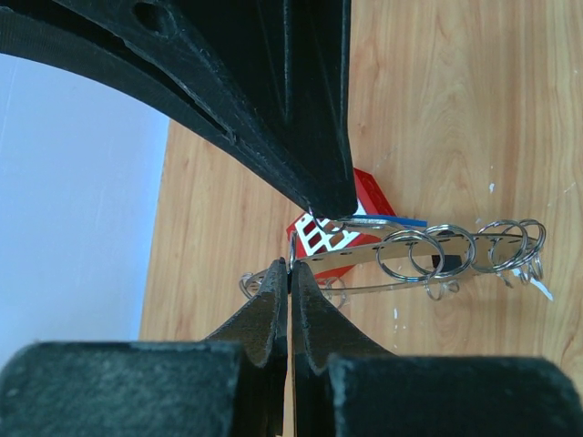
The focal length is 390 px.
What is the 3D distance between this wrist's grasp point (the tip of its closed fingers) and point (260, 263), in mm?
323

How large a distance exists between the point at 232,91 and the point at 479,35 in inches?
11.62

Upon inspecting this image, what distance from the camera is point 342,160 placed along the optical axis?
12.9 cm

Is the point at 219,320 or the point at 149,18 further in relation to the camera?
the point at 219,320

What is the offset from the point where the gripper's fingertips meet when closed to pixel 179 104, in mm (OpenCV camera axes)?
(-32, -52, -36)

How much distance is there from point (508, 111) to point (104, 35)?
0.28m

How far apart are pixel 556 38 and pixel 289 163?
268mm

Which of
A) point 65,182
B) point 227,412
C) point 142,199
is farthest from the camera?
point 142,199

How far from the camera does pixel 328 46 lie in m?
0.12

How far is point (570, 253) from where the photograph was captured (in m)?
0.25

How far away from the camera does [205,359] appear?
33 mm

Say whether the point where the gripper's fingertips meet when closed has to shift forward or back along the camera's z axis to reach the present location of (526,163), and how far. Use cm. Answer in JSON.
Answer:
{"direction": "forward", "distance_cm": 12.5}

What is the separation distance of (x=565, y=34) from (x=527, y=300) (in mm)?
186

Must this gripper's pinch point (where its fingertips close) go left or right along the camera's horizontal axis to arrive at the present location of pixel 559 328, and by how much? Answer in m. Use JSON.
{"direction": "right", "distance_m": 0.169}

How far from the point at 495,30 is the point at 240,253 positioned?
353 mm

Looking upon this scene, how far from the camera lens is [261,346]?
75 millimetres

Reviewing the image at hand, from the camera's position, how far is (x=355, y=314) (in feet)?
1.17

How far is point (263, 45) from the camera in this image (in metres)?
0.11

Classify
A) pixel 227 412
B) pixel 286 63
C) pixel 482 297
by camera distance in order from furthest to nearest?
pixel 482 297
pixel 286 63
pixel 227 412

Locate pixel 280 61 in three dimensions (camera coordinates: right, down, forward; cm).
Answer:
(-0.3, -4.5, 11.4)

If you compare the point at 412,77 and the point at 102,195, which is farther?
the point at 102,195

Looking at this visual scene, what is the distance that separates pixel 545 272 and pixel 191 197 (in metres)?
0.49

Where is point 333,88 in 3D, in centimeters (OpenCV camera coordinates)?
(1.4, -4.2, 12.7)

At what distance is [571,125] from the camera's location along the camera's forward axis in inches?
10.13

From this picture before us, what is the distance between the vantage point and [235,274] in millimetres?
499

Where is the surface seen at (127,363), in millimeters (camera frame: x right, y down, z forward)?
(-14, 12, 33)

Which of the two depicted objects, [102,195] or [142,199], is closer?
[102,195]
